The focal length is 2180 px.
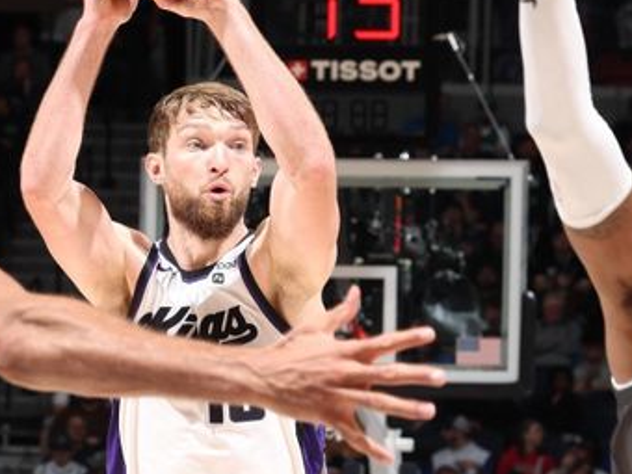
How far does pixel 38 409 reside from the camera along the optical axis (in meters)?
19.6

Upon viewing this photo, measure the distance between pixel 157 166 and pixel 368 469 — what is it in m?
5.88

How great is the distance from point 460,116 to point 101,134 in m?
3.95

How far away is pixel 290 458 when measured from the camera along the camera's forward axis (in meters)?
6.06

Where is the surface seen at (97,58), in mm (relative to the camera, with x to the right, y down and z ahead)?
(-631, -516, 6266)

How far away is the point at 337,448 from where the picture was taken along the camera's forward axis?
12.4m

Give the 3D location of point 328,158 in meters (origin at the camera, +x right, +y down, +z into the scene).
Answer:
(0.03, -0.22, 6.01)

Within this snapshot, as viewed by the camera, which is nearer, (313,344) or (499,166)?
(313,344)

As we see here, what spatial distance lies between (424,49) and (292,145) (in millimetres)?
5557

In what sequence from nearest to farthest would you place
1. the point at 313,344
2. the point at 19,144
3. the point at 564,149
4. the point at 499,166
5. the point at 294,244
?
the point at 313,344 < the point at 564,149 < the point at 294,244 < the point at 499,166 < the point at 19,144

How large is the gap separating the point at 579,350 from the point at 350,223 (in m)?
7.07

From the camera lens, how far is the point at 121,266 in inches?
249

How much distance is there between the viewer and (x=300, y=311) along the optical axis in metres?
6.13

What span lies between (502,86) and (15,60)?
5.01 meters

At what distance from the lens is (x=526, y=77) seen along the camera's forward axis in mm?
5120

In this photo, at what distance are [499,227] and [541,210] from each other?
648 cm

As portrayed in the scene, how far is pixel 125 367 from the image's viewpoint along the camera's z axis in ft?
12.8

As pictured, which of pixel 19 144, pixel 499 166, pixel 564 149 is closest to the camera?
pixel 564 149

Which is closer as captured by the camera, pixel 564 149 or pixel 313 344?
pixel 313 344

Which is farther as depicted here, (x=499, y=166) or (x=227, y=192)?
(x=499, y=166)

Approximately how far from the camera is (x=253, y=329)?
20.2ft

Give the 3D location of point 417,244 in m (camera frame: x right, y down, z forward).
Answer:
(0.56, 0.04, 12.22)

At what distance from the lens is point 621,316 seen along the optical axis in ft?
17.4
